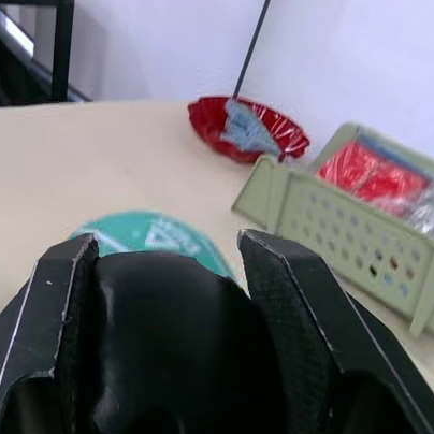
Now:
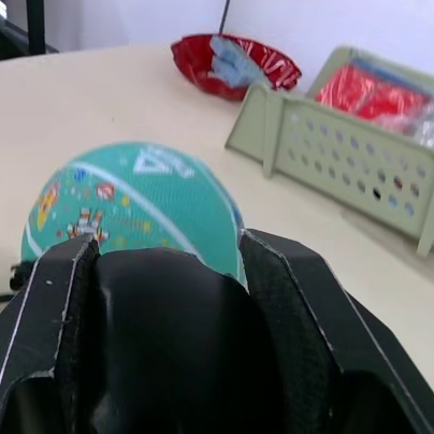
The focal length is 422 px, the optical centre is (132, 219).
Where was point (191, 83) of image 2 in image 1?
[204, 142]
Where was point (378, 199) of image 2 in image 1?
[374, 276]
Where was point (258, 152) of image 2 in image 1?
[263, 217]
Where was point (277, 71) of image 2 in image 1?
[286, 138]
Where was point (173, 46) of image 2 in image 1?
[190, 106]
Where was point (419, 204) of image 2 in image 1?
[413, 286]
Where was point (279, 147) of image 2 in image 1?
[283, 216]
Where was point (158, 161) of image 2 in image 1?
[167, 235]
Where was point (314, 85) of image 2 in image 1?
[320, 156]
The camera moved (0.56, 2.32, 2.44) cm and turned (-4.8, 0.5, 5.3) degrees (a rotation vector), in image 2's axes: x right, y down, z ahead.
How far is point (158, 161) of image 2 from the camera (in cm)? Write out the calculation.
In image 1: (167, 235)
Lens distortion: small
With the camera's turn undone = (167, 235) rotated by (4.8, -0.5, -5.3) degrees = (163, 197)
Parallax in y = 197 - 161 = 36 px
Pixels from centre = 197 - 219 = -22 px
Depth = (focal length · move down - pixels from centre · move ahead) / parallax = (422 · 2.32 - (-22) · 2.44) / 36 = (979.04 - (-53.68)) / 36 = 1032.72 / 36 = 28.7 cm
